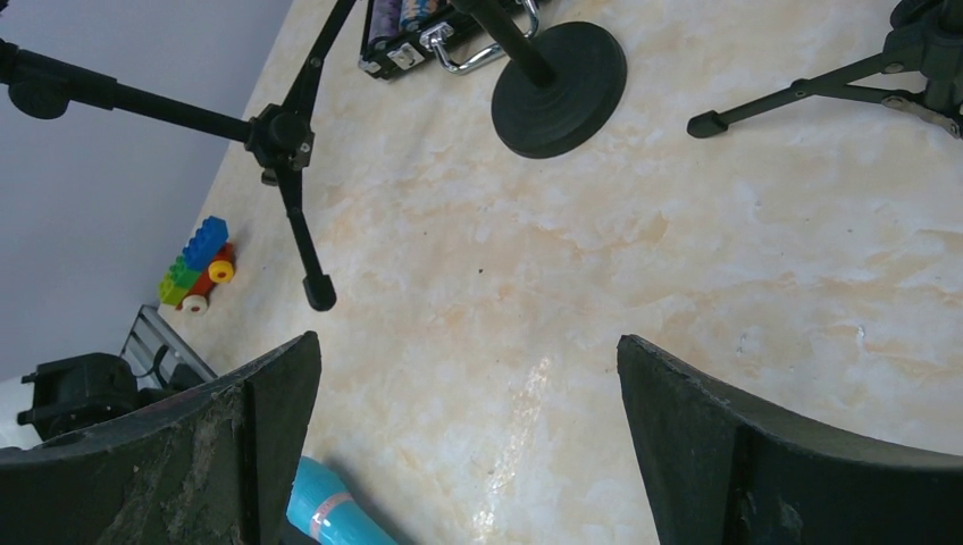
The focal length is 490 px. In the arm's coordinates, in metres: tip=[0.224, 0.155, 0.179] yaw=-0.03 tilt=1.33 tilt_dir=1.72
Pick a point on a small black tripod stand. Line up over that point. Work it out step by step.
Small black tripod stand: pixel (924, 40)
Going straight down, the gripper lands at: (648, 409)
Error right in the picture ≈ 0.148 m
Error up in the picture ≈ 0.121 m
Picture right, in the arm's axes = (cos(yaw), sin(yaw)) = (cos(-0.03), sin(-0.03)) = (1.000, -0.030)
Picture up, in the arm's axes = (-sin(yaw), cos(yaw)) = (0.030, 1.000)
Move = error right × picture right + error up × picture up = 0.148 × (1.000, -0.030) + 0.121 × (0.030, 1.000) = (0.152, 0.117) m
Goal = tip + move = (0.224, 0.155) + (0.152, 0.117) = (0.376, 0.272) m
Distance to move = √(0.152² + 0.117²) = 0.192 m
Lined up already (within 0.02 m)? 0.192 ≥ 0.02, so no
